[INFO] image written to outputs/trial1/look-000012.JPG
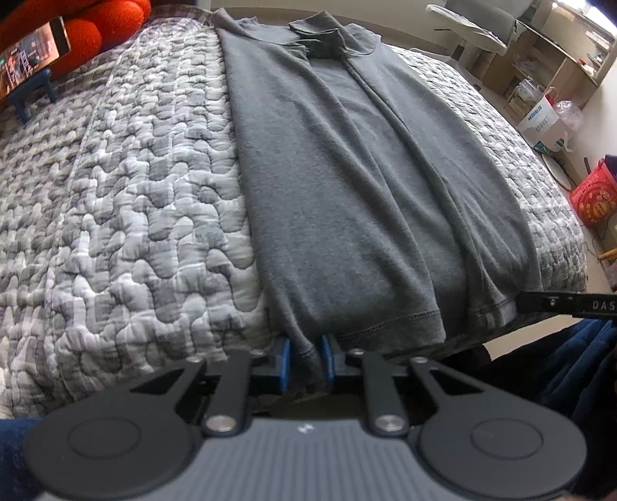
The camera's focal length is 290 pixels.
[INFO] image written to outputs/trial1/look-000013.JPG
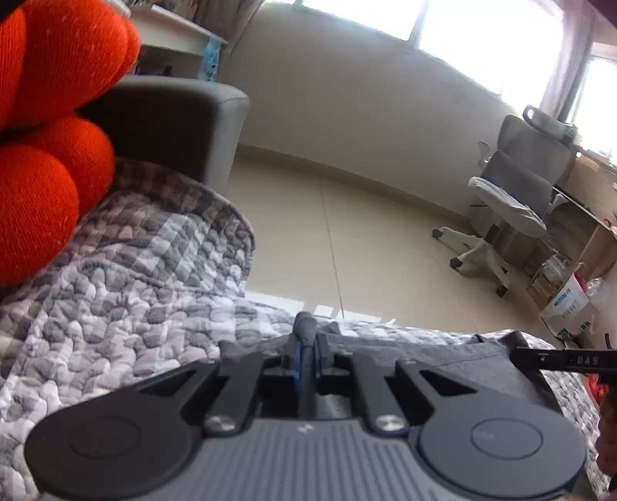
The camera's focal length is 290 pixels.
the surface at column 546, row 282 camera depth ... 140.8 cm
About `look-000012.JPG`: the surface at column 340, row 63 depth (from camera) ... 31.1 cm
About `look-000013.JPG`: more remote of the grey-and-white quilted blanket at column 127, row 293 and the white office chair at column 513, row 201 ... the white office chair
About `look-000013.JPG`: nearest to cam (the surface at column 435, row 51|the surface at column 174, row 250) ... the surface at column 174, row 250
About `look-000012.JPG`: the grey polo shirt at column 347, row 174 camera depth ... 20.4 cm
